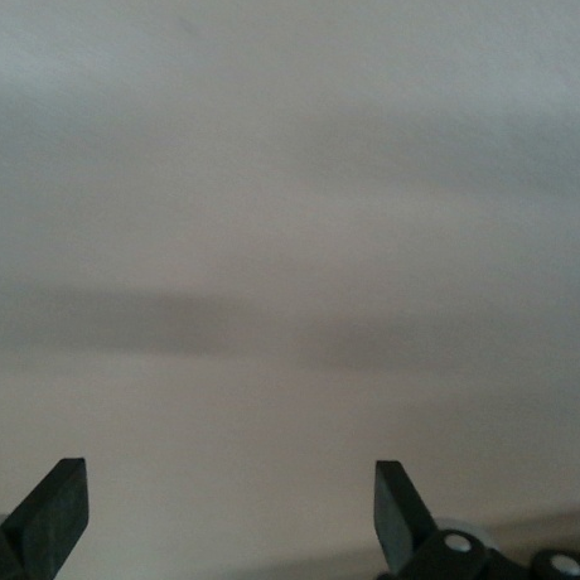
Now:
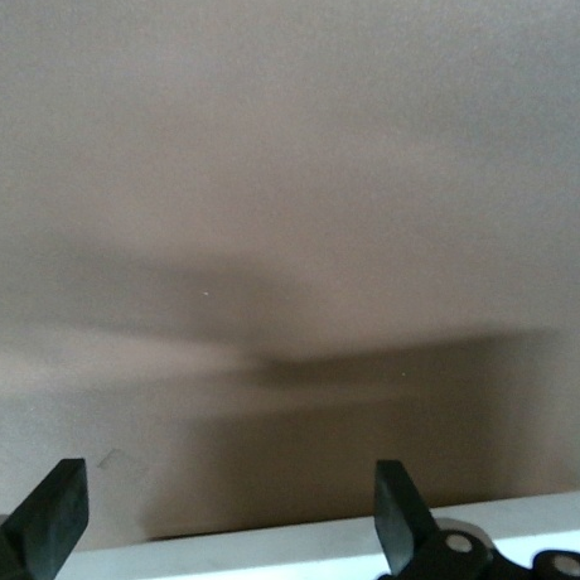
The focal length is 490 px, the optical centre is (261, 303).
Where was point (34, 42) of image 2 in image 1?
[300, 386]
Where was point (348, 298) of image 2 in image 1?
[472, 497]
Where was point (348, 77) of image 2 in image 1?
[467, 387]
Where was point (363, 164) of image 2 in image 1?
[478, 426]
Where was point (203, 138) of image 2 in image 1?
[386, 420]
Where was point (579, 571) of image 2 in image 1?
on the gripper
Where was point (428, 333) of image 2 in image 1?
[528, 515]
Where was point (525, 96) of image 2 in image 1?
[567, 387]
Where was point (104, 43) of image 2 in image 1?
[337, 383]
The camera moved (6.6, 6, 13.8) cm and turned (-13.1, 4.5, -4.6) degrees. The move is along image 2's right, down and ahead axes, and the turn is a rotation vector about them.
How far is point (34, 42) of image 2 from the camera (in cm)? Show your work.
In image 1: (300, 386)
Lens distortion: small
Corrected for the turn = (300, 386) rotated by (13.1, -4.5, 4.6) degrees = (259, 274)
Disparity in y = 274 - 42 = 232 px
Pixels from centre = 274 - 303 = -29 px
Depth = (focal length × move down - pixels from centre × move ahead) / disparity = (490 × 6 - (-29) × 13.8) / 232 = (2940 - (-400.2)) / 232 = 3340.2 / 232 = 14.4 cm
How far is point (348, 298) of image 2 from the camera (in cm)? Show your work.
In image 1: (472, 497)
Lens distortion: small
Corrected for the turn = (472, 497) rotated by (13.1, -4.5, 4.6) degrees = (406, 386)
Disparity in y = 386 - 298 = 88 px
Pixels from centre = 386 - 303 = 83 px
Depth = (focal length × move down - pixels from centre × move ahead) / disparity = (490 × 6 - 83 × 13.8) / 88 = (2940 - 1145.4) / 88 = 1794.6 / 88 = 20.4 cm
